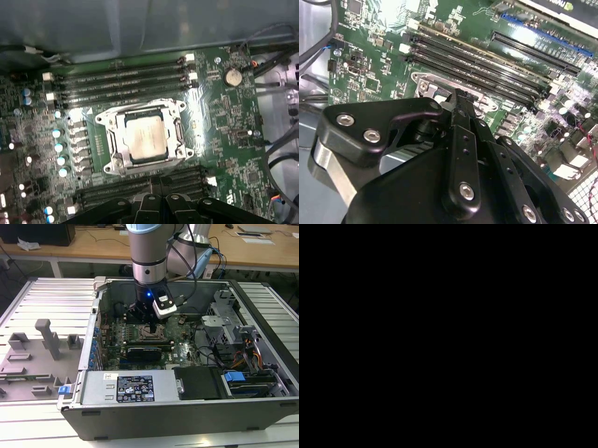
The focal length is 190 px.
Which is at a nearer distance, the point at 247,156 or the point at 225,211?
the point at 225,211

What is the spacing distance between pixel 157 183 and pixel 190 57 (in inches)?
5.18

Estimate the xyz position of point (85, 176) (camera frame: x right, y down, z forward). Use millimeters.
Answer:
(-66, 65, 194)

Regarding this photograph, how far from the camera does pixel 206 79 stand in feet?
0.71

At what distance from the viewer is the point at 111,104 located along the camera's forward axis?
20.4cm

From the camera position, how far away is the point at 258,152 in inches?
8.85

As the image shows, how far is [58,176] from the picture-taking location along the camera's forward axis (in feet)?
0.65

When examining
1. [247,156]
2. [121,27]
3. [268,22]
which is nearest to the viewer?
[121,27]

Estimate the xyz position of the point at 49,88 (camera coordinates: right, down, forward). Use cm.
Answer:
(-9.6, -2.5, 18.0)

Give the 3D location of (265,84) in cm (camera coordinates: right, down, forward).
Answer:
(15.5, -4.0, 24.3)

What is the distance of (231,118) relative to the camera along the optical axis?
221 millimetres

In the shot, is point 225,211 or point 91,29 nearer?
point 225,211

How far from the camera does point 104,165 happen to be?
20.3 centimetres

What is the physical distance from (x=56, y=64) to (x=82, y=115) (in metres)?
0.06

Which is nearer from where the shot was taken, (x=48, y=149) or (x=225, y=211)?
(x=225, y=211)

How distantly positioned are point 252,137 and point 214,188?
80 millimetres

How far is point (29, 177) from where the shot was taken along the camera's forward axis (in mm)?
193

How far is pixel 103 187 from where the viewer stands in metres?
0.20

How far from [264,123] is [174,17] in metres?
0.19

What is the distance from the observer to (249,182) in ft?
0.73

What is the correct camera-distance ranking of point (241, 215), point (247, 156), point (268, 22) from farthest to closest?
point (247, 156), point (268, 22), point (241, 215)

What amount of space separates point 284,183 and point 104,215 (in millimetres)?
255

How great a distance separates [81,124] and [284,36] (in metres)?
0.26
